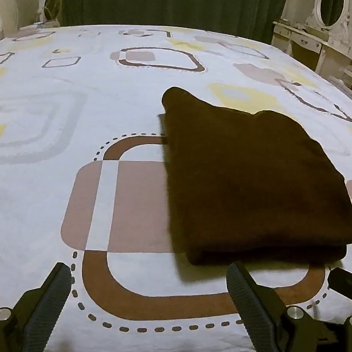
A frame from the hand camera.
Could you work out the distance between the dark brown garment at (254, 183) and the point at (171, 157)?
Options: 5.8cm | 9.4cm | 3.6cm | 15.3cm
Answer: 9.4cm
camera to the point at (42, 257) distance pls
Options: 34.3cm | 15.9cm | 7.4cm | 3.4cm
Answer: 15.9cm
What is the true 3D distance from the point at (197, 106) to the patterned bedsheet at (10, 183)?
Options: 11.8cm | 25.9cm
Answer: 25.9cm
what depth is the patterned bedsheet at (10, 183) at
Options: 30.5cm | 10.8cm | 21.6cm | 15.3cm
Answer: 21.6cm
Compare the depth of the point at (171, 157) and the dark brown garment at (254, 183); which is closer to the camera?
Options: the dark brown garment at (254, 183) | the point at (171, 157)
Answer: the dark brown garment at (254, 183)
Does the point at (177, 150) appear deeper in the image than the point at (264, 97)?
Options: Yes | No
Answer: No
